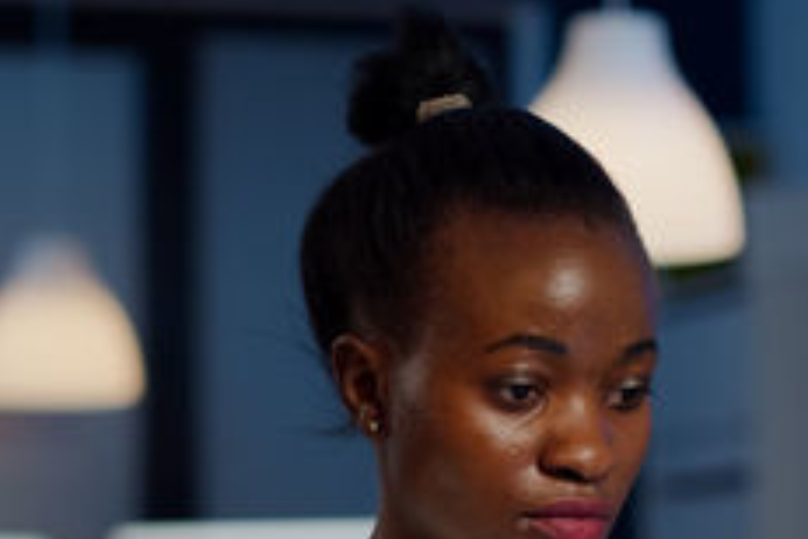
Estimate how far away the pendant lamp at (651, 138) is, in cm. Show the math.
Edge pixels: (575, 16), (704, 265)
Actual size ≈ 35.4 cm
Apparent size = √((704 - 575)² + (265 - 16)²) = 280 px
Focal length ≈ 2480 px
Depth = focal length · actual size / apparent size = 2480 · 35.4 / 280 = 313.5 cm
